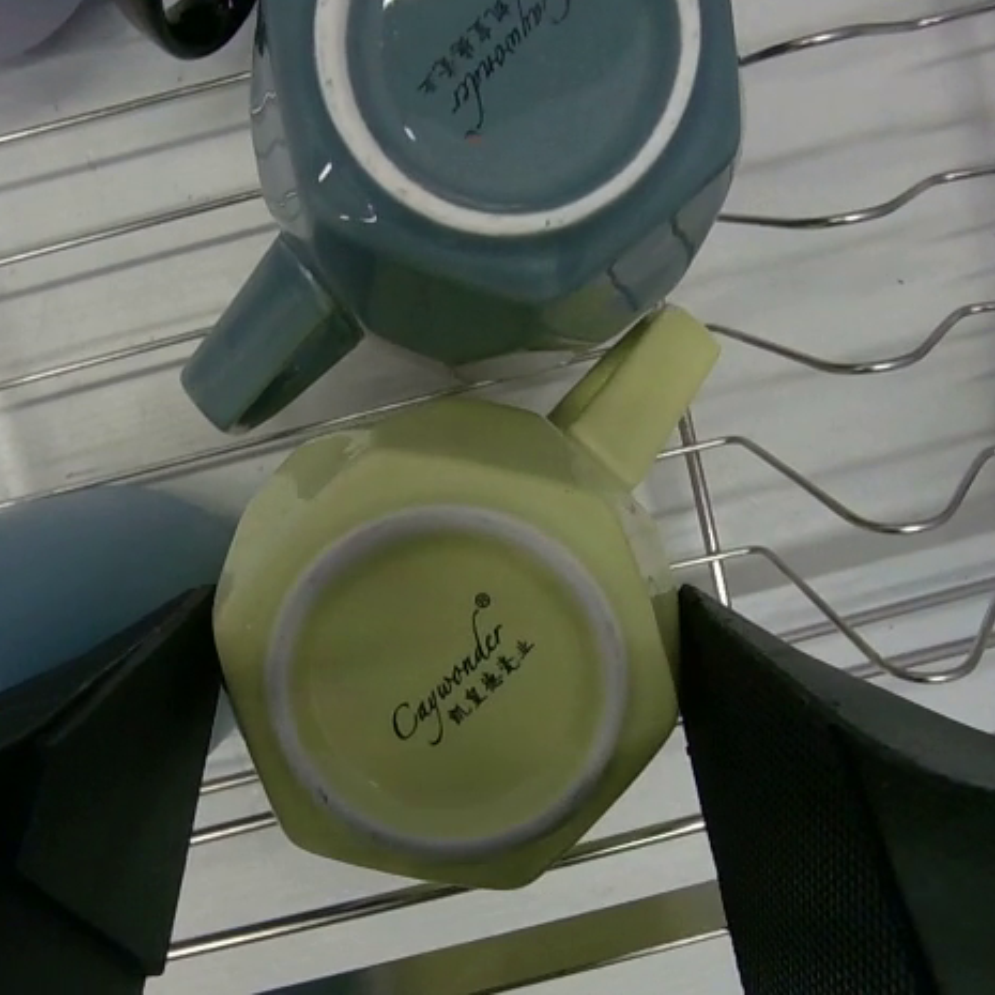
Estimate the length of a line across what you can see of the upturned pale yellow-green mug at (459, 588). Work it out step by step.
Physical size: about 6.7 cm
Edges: (223, 564), (675, 611)
Size in the image = sqrt((675 - 223)^2 + (611 - 564)^2) = 454 px
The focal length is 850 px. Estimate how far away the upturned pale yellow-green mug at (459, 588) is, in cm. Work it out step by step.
Distance = focal length * physical size / size in the image = 850 * 6.7 / 454 = 12.5 cm
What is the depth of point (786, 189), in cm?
24.1
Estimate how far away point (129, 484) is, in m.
0.237
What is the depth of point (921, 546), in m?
0.254
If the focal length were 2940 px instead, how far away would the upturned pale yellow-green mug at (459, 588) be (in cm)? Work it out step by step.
Distance = focal length * physical size / size in the image = 2940 * 6.7 / 454 = 43.4 cm
